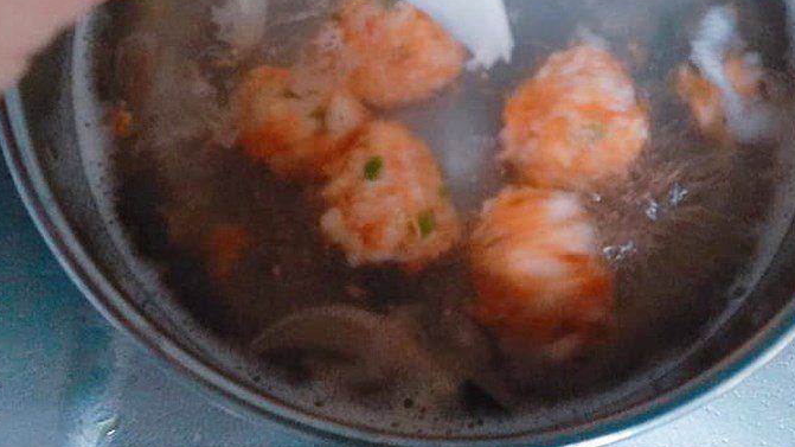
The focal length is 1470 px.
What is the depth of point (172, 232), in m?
0.36
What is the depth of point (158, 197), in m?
0.36
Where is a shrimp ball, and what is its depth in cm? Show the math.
Position in the image: (539, 273)
Endpoints: (514, 186), (564, 358)
Size in pixels = sqrt((564 - 514)^2 + (358 - 186)^2) = 179 px
True size: about 4.2 cm
Distance = focal length * true size / size in pixels = 1470 * 4.2 / 179 = 34.5 cm
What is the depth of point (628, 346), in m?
0.35
